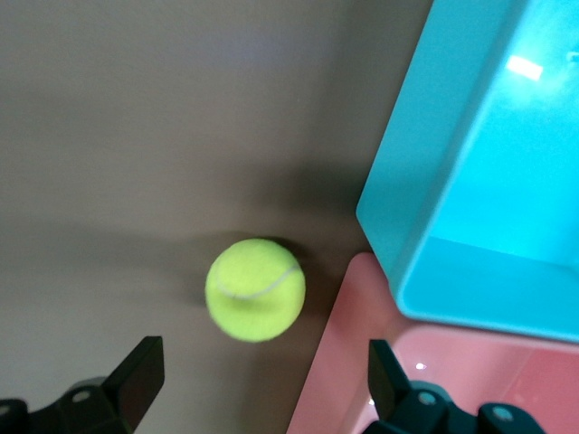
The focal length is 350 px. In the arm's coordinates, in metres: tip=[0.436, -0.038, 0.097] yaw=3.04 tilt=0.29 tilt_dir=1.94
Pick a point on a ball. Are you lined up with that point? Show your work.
Ball: pixel (255, 290)
Spot straight below the gripper: (260, 284)
Offset right in the image: about -0.004 m
Offset up in the image: about -0.003 m
Image right, in the arm's axes = (cos(yaw), sin(yaw)) = (cos(3.04), sin(3.04)) = (-0.995, 0.101)
Image up, in the arm's axes = (-sin(yaw), cos(yaw)) = (-0.101, -0.995)
Move = offset right * image right + offset up * image up = -0.004 * (-0.995, 0.101) + (-0.003) * (-0.101, -0.995) = (0.004, 0.003) m
New position = tip + move = (0.436, -0.038) + (0.004, 0.003) = (0.440, -0.035) m
Distance to move = sqrt(0.004^2 + 0.003^2) = 0.005 m
Lined up (within 0.02 m)? 0.005 < 0.02, so yes
